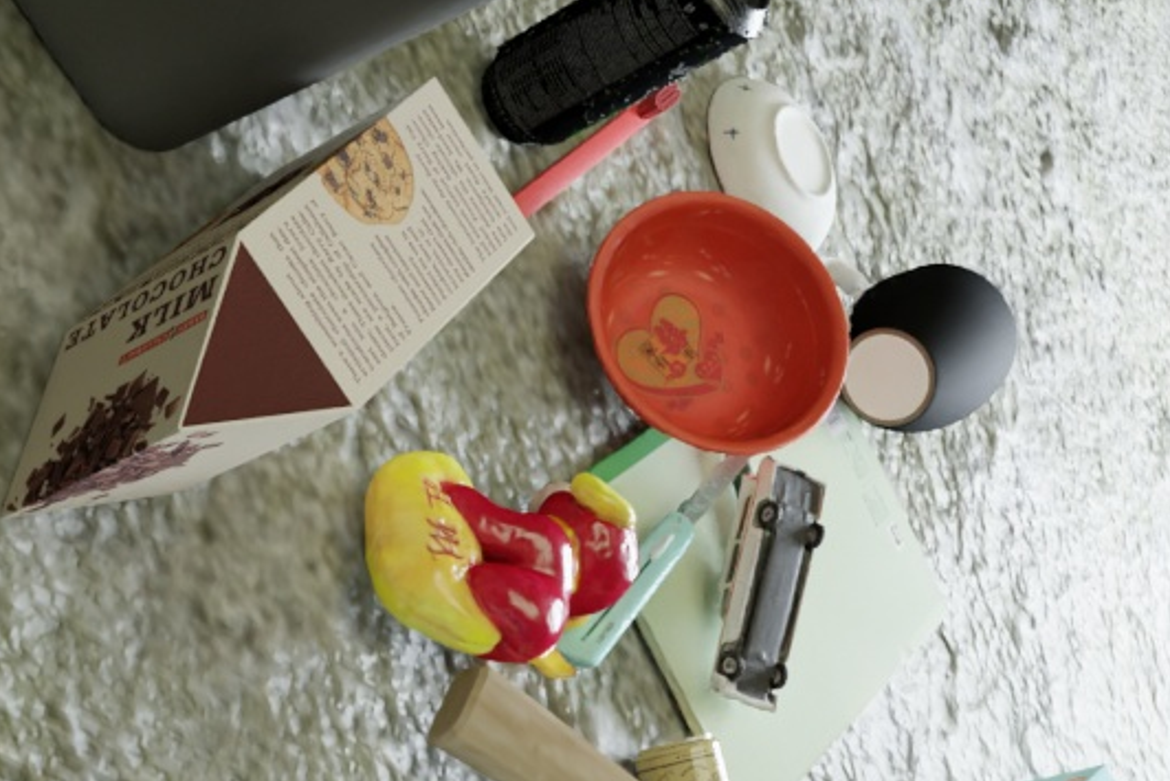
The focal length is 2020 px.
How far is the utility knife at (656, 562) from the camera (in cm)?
89.9
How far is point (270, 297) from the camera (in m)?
0.673
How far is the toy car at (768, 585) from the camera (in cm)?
92.9
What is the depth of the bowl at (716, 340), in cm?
93.6
